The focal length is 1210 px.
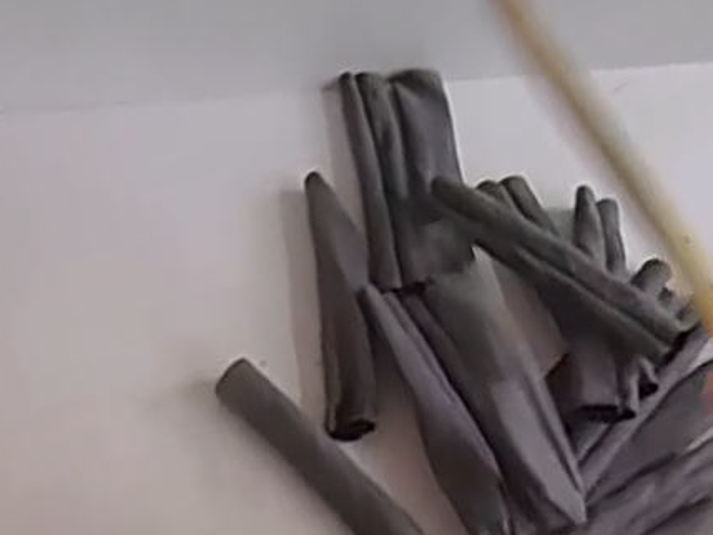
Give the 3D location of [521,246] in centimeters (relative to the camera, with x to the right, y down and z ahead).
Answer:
(10.1, -1.3, 74.2)

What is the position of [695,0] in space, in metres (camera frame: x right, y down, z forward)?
(0.422, -0.332, 1.494)

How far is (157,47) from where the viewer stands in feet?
3.179

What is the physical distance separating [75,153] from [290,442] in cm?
36.6

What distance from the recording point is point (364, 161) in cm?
83.5

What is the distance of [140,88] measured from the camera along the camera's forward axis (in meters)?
0.967

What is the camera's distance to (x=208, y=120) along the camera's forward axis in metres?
0.989

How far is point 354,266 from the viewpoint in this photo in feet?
2.515

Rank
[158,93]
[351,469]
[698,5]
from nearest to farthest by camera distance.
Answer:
[351,469]
[158,93]
[698,5]

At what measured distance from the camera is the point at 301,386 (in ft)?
2.433

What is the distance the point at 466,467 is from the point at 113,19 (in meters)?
0.484

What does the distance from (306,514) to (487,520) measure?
101 mm

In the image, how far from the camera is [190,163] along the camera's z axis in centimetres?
99.0

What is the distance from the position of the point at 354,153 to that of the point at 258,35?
0.197m

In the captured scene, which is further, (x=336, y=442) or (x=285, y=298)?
(x=285, y=298)

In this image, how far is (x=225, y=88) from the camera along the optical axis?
99.0 cm

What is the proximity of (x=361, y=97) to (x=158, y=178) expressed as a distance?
20.8 centimetres

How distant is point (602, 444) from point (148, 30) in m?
0.500

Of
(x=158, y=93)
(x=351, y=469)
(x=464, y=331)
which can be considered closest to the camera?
(x=464, y=331)

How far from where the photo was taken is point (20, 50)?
3.058 ft

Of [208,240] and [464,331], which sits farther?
[208,240]

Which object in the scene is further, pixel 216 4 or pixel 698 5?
pixel 698 5

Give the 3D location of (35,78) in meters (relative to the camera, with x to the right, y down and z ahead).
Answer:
(-0.246, -0.145, 0.940)
